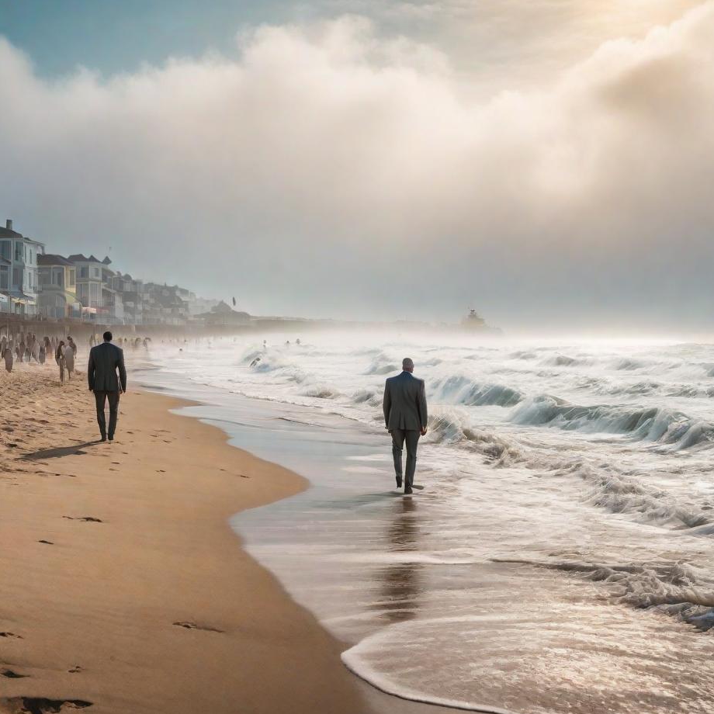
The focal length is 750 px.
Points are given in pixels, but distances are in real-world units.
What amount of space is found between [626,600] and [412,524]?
10.7 ft

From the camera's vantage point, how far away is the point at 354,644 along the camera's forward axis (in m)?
5.20

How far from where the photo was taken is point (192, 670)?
14.4 ft

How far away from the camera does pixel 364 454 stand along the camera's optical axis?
15636 millimetres

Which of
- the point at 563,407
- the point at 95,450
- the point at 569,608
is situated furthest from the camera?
the point at 563,407

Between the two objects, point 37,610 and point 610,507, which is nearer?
point 37,610

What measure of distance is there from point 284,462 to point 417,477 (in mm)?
2686

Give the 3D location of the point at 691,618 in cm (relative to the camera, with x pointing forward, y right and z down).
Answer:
(596, 262, 206)

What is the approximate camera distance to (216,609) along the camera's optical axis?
5642 mm

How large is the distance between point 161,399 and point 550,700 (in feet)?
76.6

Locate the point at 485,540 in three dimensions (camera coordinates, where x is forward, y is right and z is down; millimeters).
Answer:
(8466, 1438, 2059)

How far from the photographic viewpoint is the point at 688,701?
4.43 meters

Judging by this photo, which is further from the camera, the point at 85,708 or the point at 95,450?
the point at 95,450

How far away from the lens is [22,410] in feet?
55.8

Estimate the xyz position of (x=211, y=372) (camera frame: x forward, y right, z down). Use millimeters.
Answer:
(48917, -9512, 1050)

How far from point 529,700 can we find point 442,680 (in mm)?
539

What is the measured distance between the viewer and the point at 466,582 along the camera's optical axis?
22.3ft

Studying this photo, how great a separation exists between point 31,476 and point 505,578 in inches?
248

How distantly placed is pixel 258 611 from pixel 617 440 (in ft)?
49.6

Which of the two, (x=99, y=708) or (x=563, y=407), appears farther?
(x=563, y=407)

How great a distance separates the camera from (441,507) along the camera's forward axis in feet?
34.2

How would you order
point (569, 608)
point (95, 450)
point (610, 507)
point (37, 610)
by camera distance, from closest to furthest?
point (37, 610)
point (569, 608)
point (610, 507)
point (95, 450)

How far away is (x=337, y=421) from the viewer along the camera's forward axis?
2223 centimetres
